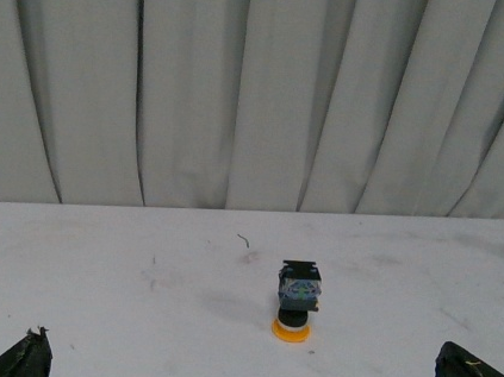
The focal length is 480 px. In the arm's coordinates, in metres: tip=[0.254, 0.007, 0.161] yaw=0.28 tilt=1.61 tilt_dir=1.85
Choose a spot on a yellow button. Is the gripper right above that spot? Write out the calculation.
Yellow button: pixel (296, 301)
Going straight down, the gripper lands: below the image
Error right in the image ≈ 0.095 m
Error up in the image ≈ 0.286 m
Image right, in the arm's axes = (cos(yaw), sin(yaw)) = (cos(0.28), sin(0.28)) = (0.961, 0.276)
Image up, in the arm's axes = (-sin(yaw), cos(yaw)) = (-0.276, 0.961)
Move = error right × image right + error up × image up = 0.095 × (0.961, 0.276) + 0.286 × (-0.276, 0.961) = (0.012, 0.301) m
Goal = tip + move = (0.254, 0.007) + (0.012, 0.301) = (0.266, 0.308) m
Distance to move = √(0.012² + 0.301²) = 0.301 m
Lined up (within 0.02 m)? 0.301 ≥ 0.02, so no
